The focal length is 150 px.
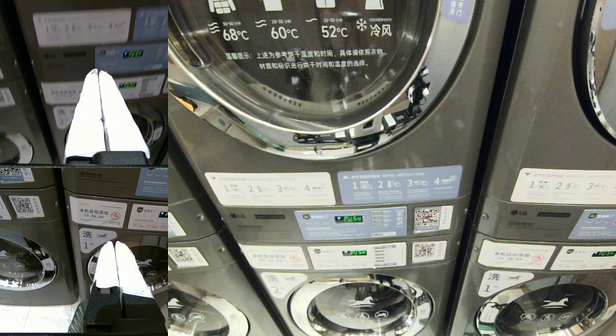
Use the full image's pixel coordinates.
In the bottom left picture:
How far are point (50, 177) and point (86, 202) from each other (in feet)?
0.443

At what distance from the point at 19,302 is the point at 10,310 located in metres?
0.133

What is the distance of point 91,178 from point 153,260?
19.09 inches

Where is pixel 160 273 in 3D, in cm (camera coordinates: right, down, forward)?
(41.7, 11.7, 78.5)

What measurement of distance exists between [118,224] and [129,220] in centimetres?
4.3

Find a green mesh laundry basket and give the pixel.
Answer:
[77, 319]

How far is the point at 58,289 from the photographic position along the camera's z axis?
41.09 inches

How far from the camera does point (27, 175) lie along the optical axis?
474mm

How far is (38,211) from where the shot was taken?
1.873 feet

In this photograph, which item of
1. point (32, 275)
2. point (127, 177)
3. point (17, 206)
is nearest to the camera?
point (127, 177)

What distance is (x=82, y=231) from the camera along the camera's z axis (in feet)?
1.959

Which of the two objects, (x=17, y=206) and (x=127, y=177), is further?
(x=17, y=206)

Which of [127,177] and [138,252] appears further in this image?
[138,252]

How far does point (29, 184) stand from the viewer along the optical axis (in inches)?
19.40

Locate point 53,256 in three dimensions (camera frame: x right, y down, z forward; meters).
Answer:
(-0.148, 0.023, 0.778)

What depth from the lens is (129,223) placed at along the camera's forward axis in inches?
20.64

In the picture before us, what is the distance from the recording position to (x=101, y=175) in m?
0.417

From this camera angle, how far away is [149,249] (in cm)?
64.2
